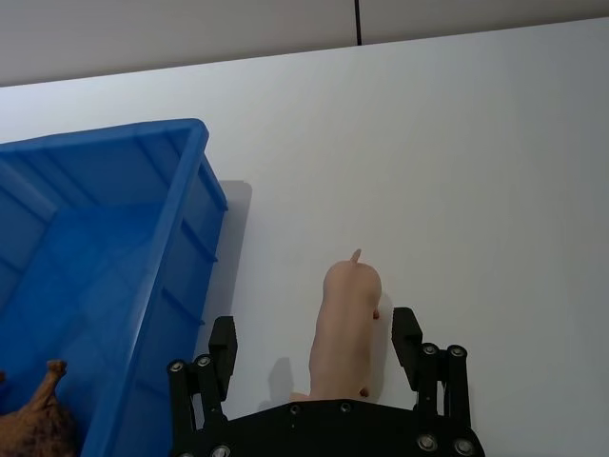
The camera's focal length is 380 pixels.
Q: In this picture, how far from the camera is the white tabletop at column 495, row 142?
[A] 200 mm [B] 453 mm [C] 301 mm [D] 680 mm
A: C
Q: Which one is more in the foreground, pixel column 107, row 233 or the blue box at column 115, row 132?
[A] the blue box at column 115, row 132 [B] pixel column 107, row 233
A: A
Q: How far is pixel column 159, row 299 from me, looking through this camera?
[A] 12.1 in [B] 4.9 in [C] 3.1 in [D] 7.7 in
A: D
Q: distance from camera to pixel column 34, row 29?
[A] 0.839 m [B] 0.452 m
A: B
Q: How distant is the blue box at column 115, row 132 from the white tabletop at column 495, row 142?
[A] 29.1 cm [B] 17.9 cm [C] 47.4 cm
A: A
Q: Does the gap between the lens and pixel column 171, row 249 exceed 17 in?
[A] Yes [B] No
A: B
